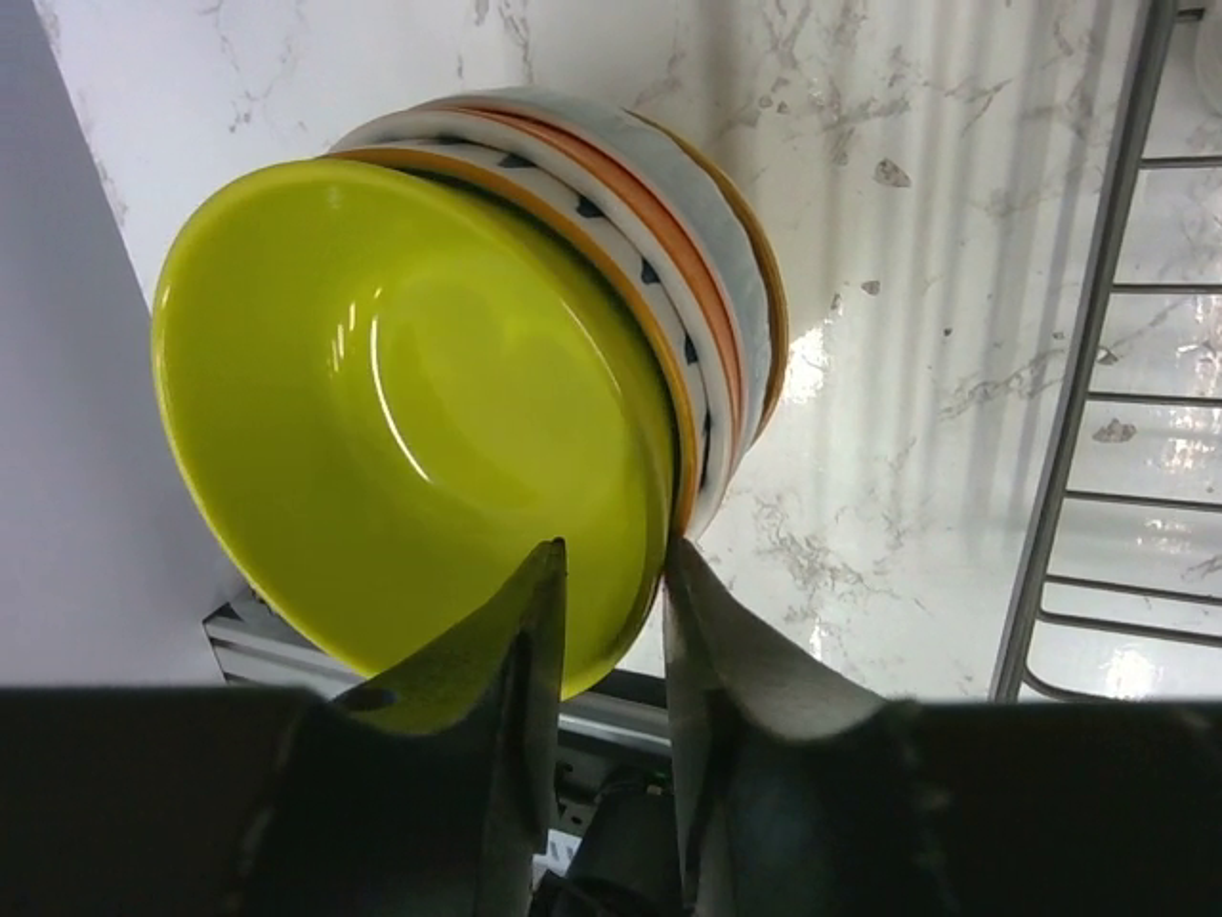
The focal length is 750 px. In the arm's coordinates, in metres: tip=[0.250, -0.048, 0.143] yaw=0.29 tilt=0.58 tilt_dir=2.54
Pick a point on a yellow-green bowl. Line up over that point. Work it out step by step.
Yellow-green bowl: pixel (401, 400)
Spot straight below the gripper: (764, 363)
Gap right in the image ≈ -0.069 m
Gap up in the image ≈ 0.015 m, ignoring height (the point only appears below the landing spot because of the viewpoint)
Image right, in the arm's axes = (cos(yaw), sin(yaw)) = (cos(0.29), sin(0.29)) = (0.958, 0.286)
Image up, in the arm's axes = (-sin(yaw), cos(yaw)) = (-0.286, 0.958)
Move = gap right × image right + gap up × image up = -0.069 × (0.958, 0.286) + 0.015 × (-0.286, 0.958) = (-0.070, -0.005) m
Target = tip + move = (0.250, -0.048) + (-0.070, -0.005) = (0.180, -0.053) m
Length of the move = √((-0.070)² + (-0.005)²) = 0.070 m
Lined up before the move (within 0.02 m)? 0.070 ≥ 0.02, so no
